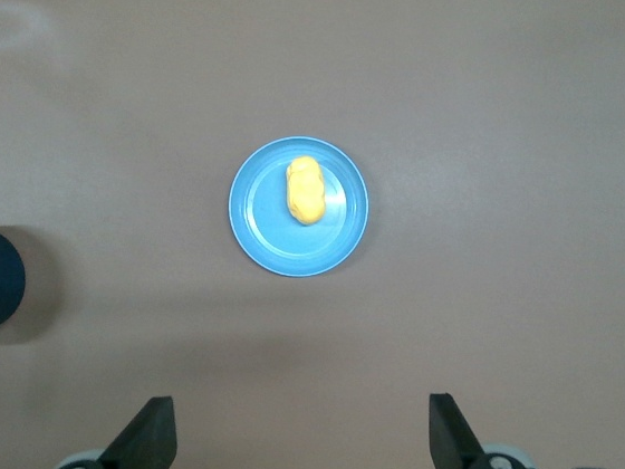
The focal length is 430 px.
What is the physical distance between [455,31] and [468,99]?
0.10m

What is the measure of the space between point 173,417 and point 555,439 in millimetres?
670

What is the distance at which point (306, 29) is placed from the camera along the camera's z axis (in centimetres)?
63.1

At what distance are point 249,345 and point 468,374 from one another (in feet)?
1.08

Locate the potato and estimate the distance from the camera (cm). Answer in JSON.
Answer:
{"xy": [304, 191], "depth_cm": 59.3}

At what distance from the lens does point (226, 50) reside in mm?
637

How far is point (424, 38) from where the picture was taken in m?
0.62

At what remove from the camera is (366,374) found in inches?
24.99

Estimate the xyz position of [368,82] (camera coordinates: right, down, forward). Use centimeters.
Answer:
(8.2, -22.1, 62.7)

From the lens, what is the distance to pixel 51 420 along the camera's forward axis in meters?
0.66

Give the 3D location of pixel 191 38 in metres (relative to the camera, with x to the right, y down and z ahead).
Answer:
(-0.176, -0.285, 0.639)

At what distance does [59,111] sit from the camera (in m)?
0.65

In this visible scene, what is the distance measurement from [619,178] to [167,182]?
2.176 feet

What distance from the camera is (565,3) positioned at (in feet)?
2.01

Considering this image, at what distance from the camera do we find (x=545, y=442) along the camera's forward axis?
0.62m
